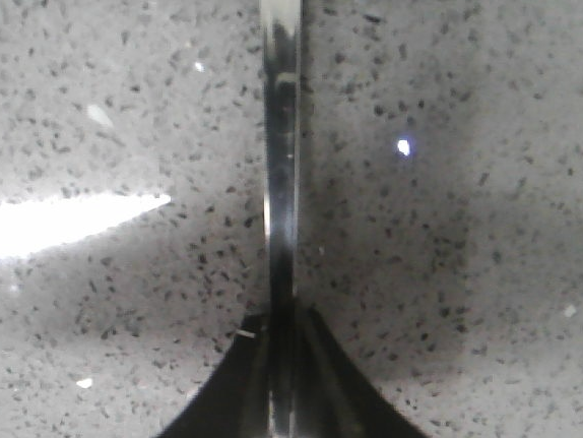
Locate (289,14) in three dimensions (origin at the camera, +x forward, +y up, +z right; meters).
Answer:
(0.104, 0.042, 0.000)

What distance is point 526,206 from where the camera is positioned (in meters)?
0.125

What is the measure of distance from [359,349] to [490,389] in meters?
0.039

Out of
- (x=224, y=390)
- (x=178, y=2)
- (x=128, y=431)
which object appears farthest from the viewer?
(x=128, y=431)

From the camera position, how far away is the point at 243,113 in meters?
0.111

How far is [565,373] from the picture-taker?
0.459 feet

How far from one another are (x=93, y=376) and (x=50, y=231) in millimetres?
38

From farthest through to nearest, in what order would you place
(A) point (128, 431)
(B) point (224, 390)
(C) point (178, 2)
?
1. (A) point (128, 431)
2. (C) point (178, 2)
3. (B) point (224, 390)

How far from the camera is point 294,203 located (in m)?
0.116

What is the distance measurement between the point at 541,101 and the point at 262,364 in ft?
0.287

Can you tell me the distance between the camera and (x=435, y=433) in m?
0.140

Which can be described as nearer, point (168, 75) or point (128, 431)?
point (168, 75)

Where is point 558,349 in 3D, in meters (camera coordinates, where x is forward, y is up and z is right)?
(0.137, -0.035, 0.071)

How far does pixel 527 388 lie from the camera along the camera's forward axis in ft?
0.458

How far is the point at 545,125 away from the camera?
12.0 centimetres

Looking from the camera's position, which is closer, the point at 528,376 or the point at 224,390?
the point at 224,390

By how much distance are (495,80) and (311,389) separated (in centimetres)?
8.0

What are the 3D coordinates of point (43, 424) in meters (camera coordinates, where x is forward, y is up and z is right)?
(0.124, -0.051, -0.062)

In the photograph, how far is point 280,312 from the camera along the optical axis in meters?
0.122

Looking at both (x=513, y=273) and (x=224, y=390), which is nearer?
(x=224, y=390)

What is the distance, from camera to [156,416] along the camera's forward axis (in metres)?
0.128

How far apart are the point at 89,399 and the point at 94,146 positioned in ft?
0.207

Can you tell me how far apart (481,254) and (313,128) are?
0.176 ft
